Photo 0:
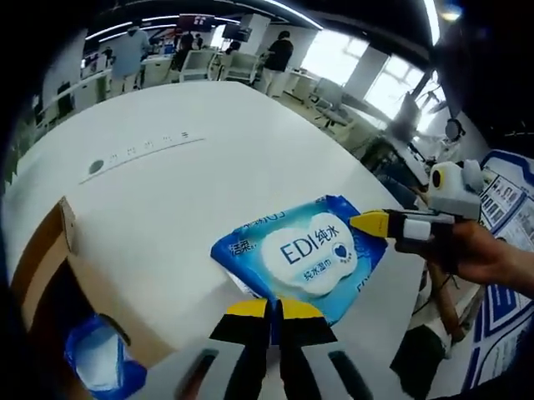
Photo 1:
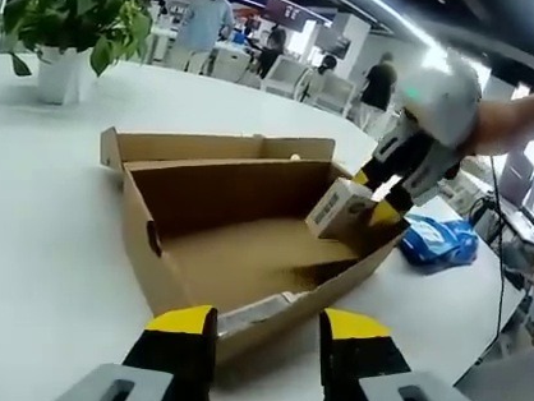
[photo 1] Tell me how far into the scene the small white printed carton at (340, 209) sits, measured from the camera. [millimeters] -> I'd say 262 millimeters.
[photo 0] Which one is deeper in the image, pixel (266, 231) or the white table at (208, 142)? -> That's the white table at (208, 142).
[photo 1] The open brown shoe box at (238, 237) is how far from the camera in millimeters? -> Roughly 317 millimeters.
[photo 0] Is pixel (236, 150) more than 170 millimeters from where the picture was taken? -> yes
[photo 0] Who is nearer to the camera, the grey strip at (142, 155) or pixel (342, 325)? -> Pretty sure it's pixel (342, 325).
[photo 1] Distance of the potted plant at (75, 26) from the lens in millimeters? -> I'd estimate 301 millimeters.
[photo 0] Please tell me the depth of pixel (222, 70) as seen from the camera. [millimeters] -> It's roughly 2038 millimeters from the lens.
